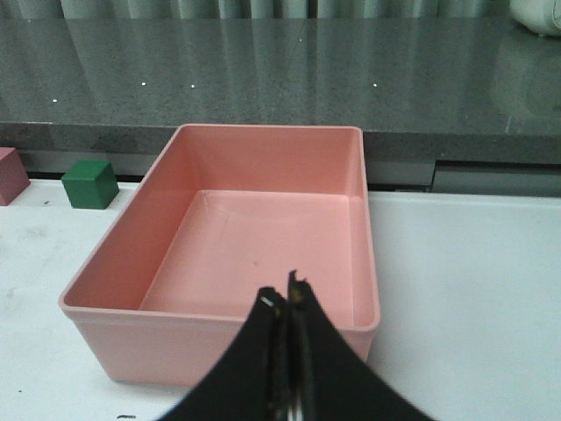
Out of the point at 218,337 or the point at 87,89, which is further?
the point at 87,89

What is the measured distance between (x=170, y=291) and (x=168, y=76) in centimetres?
41.6

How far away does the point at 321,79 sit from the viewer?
0.721m

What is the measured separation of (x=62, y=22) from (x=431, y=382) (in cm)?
107.7

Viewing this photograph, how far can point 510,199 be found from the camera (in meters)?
0.584

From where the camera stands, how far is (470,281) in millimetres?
469

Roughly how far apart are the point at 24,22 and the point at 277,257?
37.34 inches

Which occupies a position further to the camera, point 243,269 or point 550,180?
point 550,180

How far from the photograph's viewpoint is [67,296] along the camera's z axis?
336mm

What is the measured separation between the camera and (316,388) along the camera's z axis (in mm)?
69

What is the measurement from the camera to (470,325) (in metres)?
0.422

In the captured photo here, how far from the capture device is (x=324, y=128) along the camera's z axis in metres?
0.549

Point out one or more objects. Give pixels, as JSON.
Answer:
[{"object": "pink bin", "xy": [219, 351]}]

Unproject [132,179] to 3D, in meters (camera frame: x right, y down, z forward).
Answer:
(-0.221, -0.032, 0.661)

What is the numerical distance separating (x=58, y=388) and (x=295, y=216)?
0.318 m

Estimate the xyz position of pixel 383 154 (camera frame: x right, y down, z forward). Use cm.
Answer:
(14.4, -6.2, 58.7)

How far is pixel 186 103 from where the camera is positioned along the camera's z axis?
648mm

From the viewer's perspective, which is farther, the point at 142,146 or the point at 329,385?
the point at 142,146
